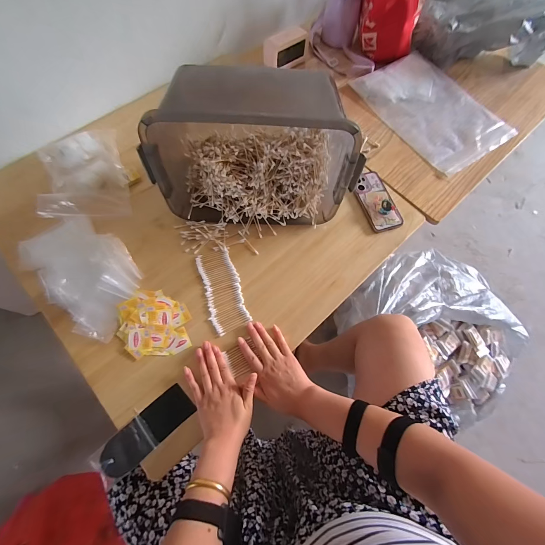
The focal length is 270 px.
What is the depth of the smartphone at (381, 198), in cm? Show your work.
Edges: (361, 174), (391, 229)
Real size across the view ≈ 15.3 cm
Size in pixels = √((391 − 361)² + (229 − 174)²) = 63 px
Distance = focal length × real size ÷ size in pixels = 270 × 15.3 ÷ 63 = 65.6 cm
